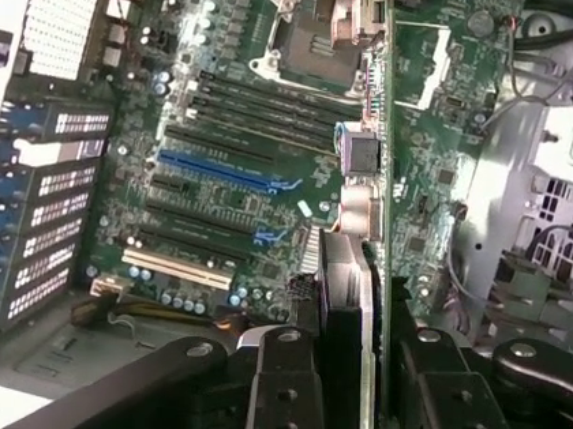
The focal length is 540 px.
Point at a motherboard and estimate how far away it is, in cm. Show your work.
Location: (239, 94)
Edge pixels: (98, 76), (472, 170)
Apparent size = √((472 - 98)² + (170 - 76)²) = 386 px
Actual size ≈ 30.2 cm
Distance from the camera = focal length · actual size / apparent size = 540 · 30.2 / 386 = 42.2 cm
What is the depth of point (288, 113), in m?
0.42
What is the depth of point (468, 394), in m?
0.09
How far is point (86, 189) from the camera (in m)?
0.41
